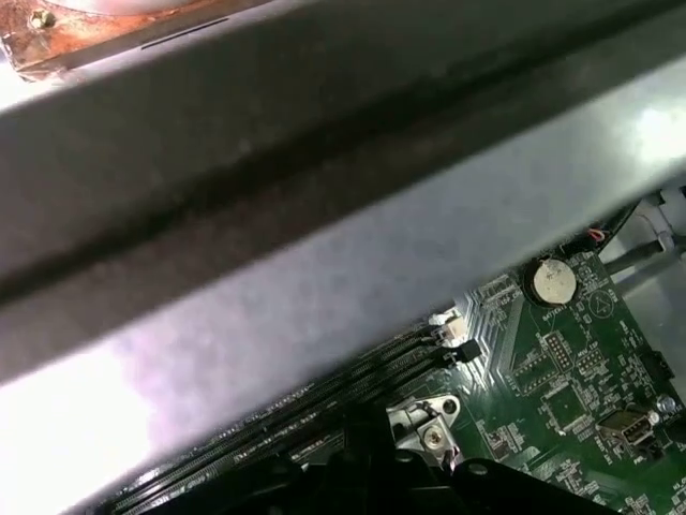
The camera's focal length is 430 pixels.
Query: Quick one: depth of the coin battery @ (552,281), in inches?
Result: 7.1
Query: How far is the coin battery @ (552,281) to the surface at (685,223), in inches?
Result: 3.7
Query: What distance is the screwed metal corner bracket @ (423,412) from the camera at, in inches?
Result: 6.5
